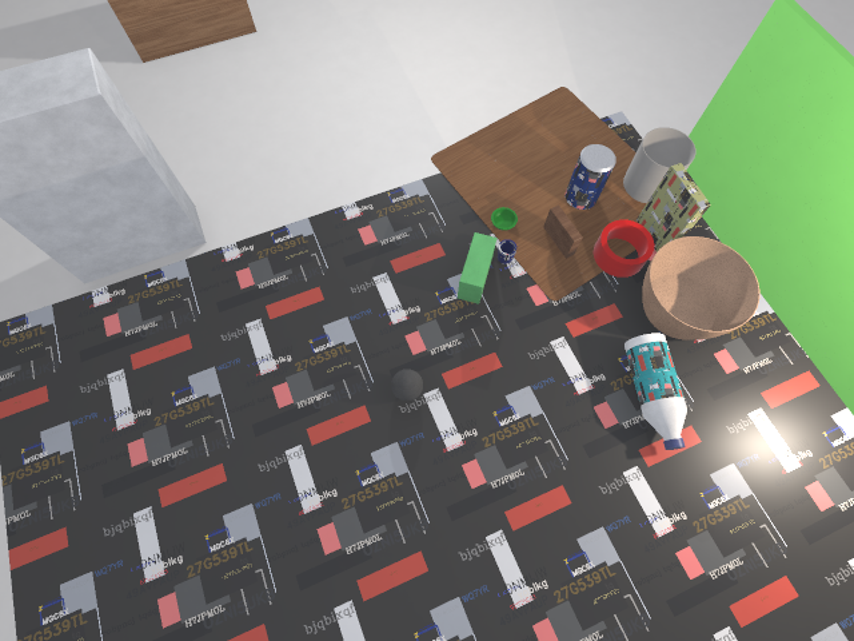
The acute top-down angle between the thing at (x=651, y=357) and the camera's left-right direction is 84 deg.
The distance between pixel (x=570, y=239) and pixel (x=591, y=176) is 12.3 centimeters.
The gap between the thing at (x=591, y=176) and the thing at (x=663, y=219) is 8.6 centimeters.
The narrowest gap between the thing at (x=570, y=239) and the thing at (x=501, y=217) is 5.4 centimeters.
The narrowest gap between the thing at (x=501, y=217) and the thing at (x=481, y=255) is 5.6 centimeters.
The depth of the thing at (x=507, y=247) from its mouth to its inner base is 3.5 centimeters.
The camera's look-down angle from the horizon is 66 deg.
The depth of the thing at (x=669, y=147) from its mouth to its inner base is 10.8 centimeters.
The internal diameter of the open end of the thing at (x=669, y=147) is 9.7 centimeters.
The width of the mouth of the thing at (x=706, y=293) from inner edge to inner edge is 18.0 centimeters.
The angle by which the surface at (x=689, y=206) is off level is 89 deg.
